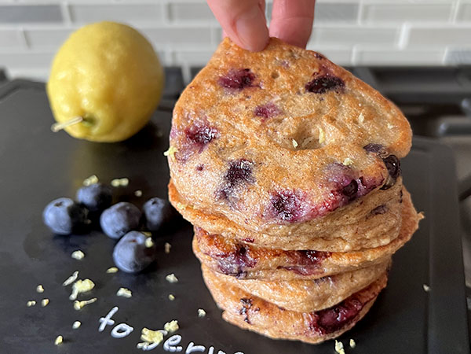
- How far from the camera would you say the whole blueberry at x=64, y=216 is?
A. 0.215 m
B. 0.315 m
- B.
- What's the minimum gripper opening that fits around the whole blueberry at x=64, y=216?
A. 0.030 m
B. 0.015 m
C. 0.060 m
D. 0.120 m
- B.
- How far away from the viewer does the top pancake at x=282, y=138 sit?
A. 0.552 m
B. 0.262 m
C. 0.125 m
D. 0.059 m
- B.
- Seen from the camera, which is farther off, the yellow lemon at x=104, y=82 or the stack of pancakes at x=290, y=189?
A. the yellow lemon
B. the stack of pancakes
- A.
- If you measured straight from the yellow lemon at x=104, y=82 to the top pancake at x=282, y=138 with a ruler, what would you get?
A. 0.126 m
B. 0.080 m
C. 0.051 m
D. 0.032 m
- A.
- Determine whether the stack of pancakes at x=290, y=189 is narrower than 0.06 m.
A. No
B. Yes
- A.
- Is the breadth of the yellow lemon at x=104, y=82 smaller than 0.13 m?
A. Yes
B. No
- A.
